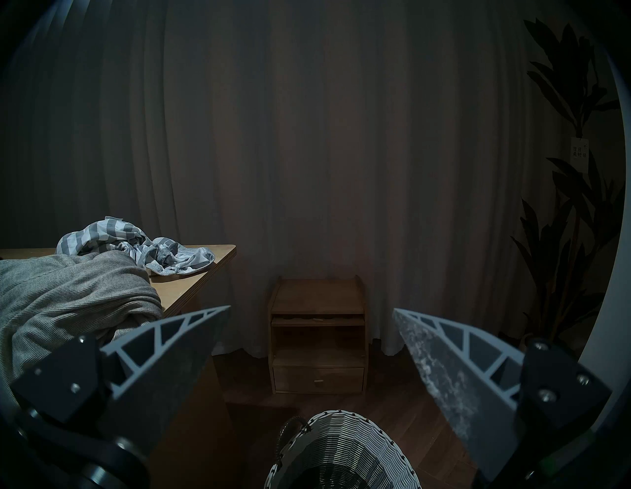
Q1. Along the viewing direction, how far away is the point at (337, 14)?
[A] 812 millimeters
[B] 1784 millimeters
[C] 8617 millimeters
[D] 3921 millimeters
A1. A

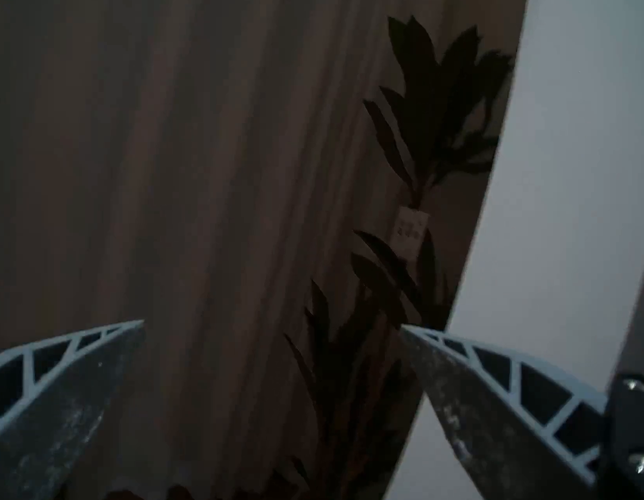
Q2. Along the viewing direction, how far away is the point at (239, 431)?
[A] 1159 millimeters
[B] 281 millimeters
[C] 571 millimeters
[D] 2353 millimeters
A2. A

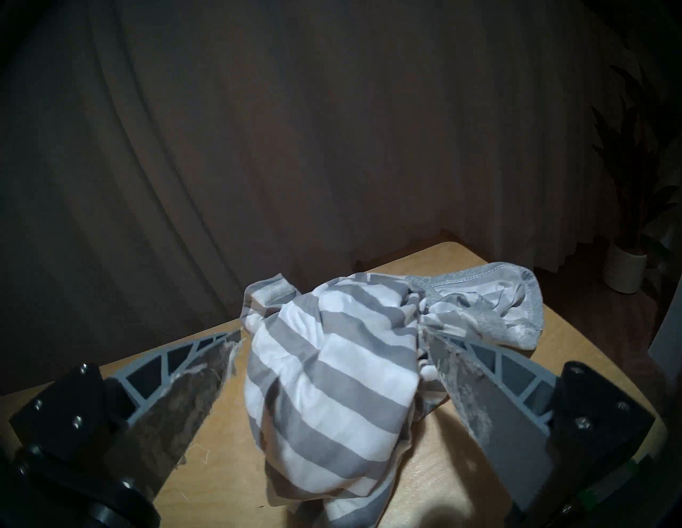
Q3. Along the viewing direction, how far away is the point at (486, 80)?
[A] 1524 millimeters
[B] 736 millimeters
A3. B

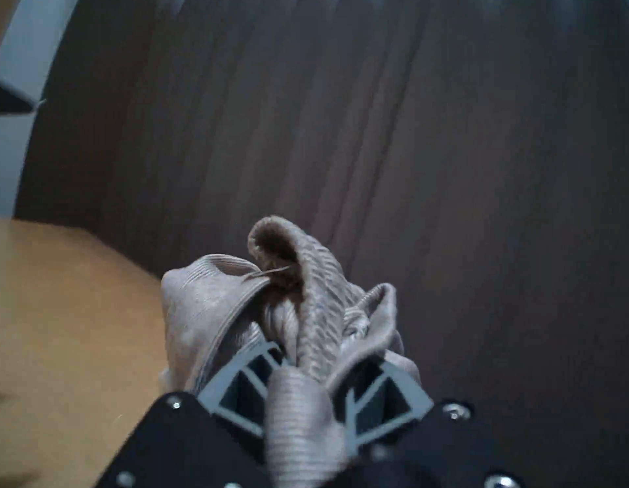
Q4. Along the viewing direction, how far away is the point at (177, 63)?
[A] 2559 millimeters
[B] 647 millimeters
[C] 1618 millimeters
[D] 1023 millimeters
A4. C

